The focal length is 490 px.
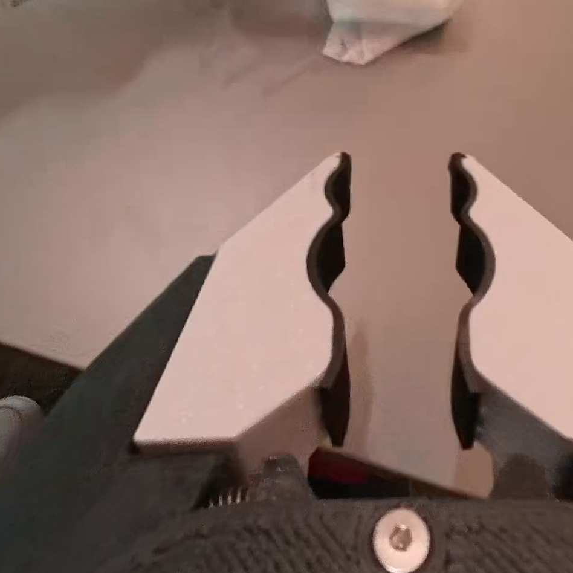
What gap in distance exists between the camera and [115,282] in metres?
0.213

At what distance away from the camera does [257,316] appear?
0.086m

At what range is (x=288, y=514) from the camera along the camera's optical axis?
5.8 cm

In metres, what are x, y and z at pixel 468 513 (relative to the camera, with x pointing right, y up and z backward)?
(0.020, -0.024, -0.054)

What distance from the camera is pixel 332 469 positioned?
19.9 centimetres

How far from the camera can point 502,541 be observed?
5.1 cm

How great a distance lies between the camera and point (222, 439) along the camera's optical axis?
0.071m

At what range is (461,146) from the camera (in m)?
0.238

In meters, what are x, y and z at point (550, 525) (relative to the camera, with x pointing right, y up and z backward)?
(0.028, -0.025, -0.051)

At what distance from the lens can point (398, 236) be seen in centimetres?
21.8

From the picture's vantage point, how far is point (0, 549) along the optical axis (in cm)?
6.7
